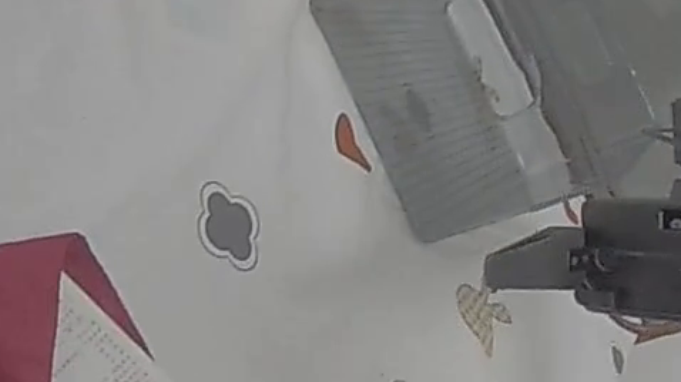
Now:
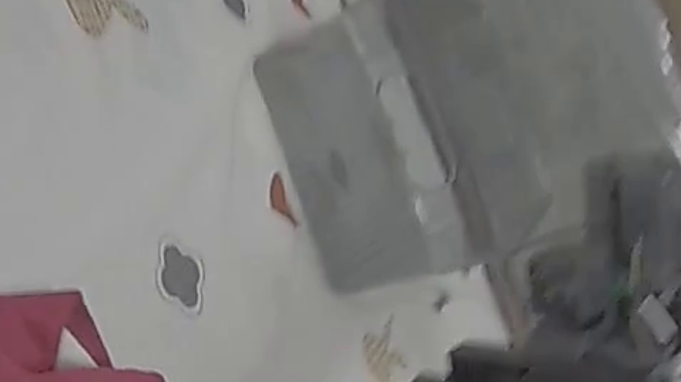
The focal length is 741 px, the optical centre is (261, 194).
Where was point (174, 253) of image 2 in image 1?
[220, 200]
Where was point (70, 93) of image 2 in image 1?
[89, 34]
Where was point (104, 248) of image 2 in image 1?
[134, 197]
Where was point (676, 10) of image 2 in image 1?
out of view
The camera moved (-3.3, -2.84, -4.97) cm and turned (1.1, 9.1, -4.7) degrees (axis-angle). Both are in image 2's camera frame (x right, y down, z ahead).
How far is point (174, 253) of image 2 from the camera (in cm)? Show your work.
Match in image 1: (220, 200)
Lens distortion: small
With the camera's turn undone = (220, 200) rotated by (-1.1, -9.1, 4.7) degrees = (99, 206)
Parallax in x = 99 - 174 = -75 px
Pixels from centre = 99 - 261 = -162 px
Depth = (focal length × move right - pixels from centre × move ahead) / parallax = (741 × (-3.3) - (-162) × (-4.97)) / (-75) = (-2445.3 - 805.14) / (-75) = -3250.44 / (-75) = 43.3 cm
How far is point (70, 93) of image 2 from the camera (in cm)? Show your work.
Match in image 1: (89, 34)
Lens distortion: small
With the camera's turn undone = (89, 34) rotated by (-1.1, -9.1, 4.7) degrees = (-26, 22)
Parallax in x = -26 - 70 = -96 px
Pixels from centre = -26 - 261 = -287 px
Depth = (focal length × move right - pixels from centre × move ahead) / parallax = (741 × (-3.3) - (-287) × (-4.97)) / (-96) = (-2445.3 - 1426.39) / (-96) = -3871.69 / (-96) = 40.3 cm
